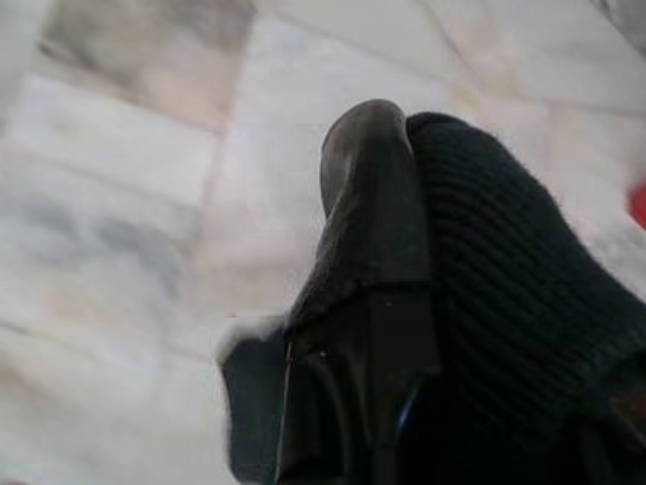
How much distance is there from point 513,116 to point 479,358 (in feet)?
2.849

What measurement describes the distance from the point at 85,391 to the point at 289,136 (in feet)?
1.337

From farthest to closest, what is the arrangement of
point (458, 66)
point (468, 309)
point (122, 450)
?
point (458, 66), point (122, 450), point (468, 309)

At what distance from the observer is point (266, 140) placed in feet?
2.733

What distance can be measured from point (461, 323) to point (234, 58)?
858 mm

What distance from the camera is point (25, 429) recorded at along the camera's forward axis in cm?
71.3

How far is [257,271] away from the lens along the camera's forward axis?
0.785 metres

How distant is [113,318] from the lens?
0.751m

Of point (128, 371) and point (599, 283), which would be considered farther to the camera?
point (128, 371)

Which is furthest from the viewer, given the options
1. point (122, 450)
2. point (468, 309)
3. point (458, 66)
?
point (458, 66)

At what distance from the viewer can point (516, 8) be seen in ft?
2.981

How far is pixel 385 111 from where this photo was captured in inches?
3.43

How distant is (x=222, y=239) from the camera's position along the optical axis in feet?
2.596

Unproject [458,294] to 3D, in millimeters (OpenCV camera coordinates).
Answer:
(14, 5, 61)

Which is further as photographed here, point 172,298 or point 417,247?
point 172,298

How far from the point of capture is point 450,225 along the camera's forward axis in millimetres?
66

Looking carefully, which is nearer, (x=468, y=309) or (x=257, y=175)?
(x=468, y=309)

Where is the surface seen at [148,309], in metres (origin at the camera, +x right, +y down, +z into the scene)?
(-0.213, 0.080, 0.757)

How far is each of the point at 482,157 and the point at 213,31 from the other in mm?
870

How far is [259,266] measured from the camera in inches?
30.96

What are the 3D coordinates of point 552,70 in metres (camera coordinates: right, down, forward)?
(0.345, -0.257, 0.888)

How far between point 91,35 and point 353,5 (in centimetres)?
38.6
